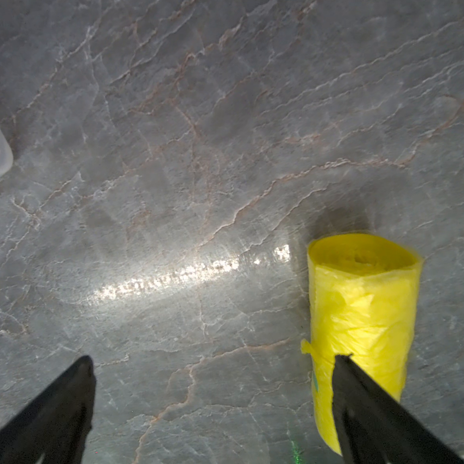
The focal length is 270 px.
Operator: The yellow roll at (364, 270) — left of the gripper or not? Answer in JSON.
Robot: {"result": false}
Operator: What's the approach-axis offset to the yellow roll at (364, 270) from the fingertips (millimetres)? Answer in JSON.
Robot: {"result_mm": 39}
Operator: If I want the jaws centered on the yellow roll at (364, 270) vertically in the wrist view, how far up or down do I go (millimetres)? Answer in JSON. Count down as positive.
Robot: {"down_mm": -14}
